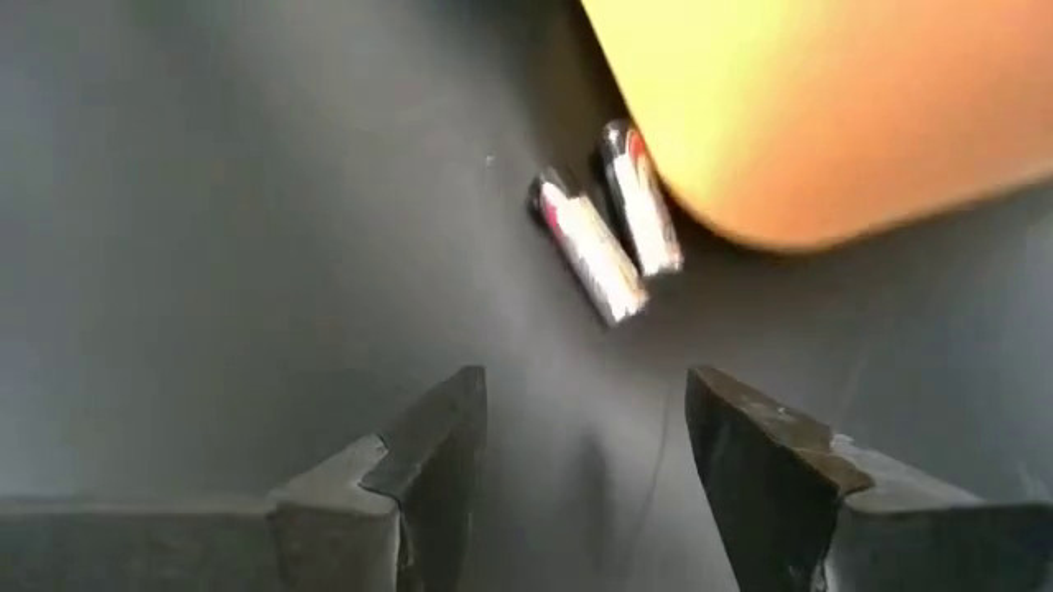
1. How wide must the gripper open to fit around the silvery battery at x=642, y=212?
0.6 inches, roughly.
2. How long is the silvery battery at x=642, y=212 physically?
around 2.1 inches
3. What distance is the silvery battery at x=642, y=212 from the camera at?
Somewhere near 6.5 inches.
